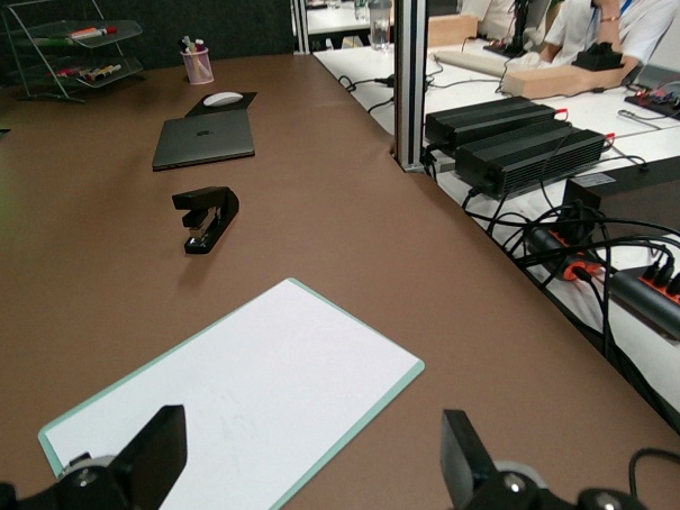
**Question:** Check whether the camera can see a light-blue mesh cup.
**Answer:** No.

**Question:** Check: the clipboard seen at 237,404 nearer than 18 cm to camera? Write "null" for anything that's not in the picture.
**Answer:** No.

